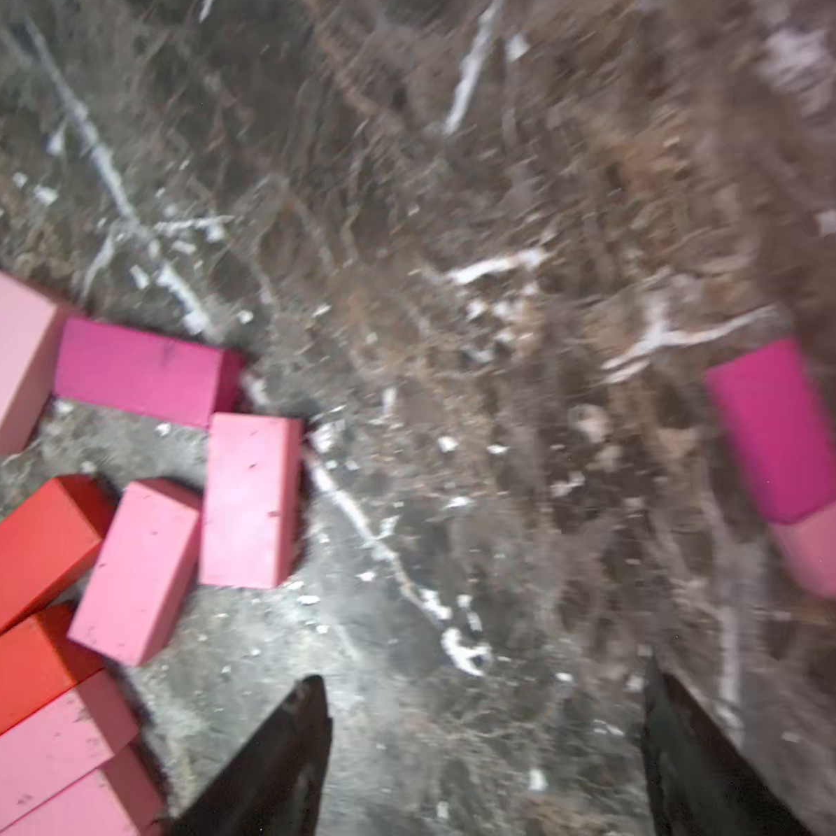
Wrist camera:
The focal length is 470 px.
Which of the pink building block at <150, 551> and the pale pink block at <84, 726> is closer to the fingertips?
pink building block

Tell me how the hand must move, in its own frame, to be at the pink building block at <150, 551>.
0.126 m to the left, 0.030 m down, 0.075 m forward

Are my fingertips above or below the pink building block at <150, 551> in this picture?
below

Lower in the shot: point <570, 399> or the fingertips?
the fingertips

